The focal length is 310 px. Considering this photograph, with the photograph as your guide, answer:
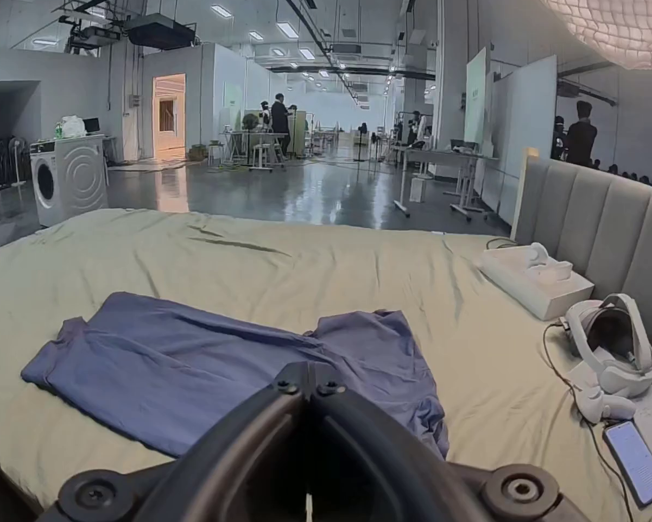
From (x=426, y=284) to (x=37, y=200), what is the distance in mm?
3303

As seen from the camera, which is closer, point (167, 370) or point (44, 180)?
point (167, 370)

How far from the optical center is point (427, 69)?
6.174 meters

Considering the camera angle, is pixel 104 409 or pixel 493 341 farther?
pixel 493 341

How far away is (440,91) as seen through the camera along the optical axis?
5.200m

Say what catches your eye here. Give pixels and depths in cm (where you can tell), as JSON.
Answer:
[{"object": "white washing machine", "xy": [70, 181], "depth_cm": 202.4}, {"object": "phone", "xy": [637, 463]}, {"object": "white headset", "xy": [612, 344]}, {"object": "white box", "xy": [532, 282], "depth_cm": 66.9}]

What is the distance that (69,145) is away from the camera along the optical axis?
1.914m

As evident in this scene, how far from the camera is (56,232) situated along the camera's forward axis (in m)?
0.931

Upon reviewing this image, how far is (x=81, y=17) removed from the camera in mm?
3565

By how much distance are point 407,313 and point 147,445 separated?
21.29 inches

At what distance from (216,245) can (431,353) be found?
70.2 centimetres

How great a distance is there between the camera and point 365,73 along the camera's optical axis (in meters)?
6.266

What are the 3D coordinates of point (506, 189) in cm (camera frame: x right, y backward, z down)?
(212.4, -318.0, -78.7)

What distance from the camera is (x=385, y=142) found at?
6597 millimetres

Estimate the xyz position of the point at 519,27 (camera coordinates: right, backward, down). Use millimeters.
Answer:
(4153, -4351, -4682)

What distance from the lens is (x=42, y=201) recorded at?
79.79 inches

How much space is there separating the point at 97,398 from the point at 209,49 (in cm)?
781.1

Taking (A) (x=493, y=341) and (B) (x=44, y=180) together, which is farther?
(B) (x=44, y=180)
